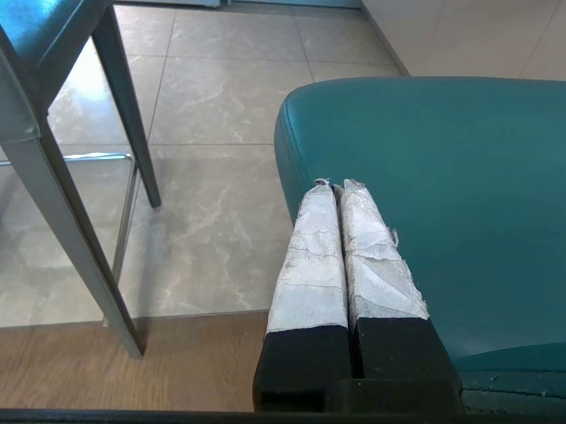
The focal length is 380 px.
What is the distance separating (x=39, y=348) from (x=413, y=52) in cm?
150.4

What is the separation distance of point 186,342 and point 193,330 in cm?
2.9

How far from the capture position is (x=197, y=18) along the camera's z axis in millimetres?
1905

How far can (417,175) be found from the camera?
0.996 ft

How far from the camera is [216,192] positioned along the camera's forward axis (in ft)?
3.659

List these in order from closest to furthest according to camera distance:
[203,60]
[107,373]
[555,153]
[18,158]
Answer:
[555,153] → [18,158] → [107,373] → [203,60]

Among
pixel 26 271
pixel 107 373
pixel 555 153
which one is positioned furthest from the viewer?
pixel 26 271

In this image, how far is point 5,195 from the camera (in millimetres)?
1054

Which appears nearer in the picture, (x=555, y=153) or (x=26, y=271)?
(x=555, y=153)

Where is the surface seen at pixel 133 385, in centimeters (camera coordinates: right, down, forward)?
(-29.2, 34.1, 75.2)

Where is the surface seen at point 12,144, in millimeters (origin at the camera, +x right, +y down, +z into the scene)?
(-282, -70, 409)

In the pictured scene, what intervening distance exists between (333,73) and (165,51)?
73.2 cm

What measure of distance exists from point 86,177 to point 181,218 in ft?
1.072

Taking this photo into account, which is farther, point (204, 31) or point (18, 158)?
point (204, 31)

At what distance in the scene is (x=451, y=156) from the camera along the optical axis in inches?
12.33

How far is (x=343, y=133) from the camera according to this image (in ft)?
1.067

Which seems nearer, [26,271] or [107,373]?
[107,373]

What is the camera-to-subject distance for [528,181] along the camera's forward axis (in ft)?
1.038

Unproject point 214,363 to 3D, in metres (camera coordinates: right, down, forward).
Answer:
(-0.141, 0.313, 0.789)

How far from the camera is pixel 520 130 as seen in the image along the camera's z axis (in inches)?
13.32

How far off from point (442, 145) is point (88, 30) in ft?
1.743

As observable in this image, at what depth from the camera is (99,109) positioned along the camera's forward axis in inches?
53.11

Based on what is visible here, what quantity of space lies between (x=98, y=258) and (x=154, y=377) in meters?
0.324
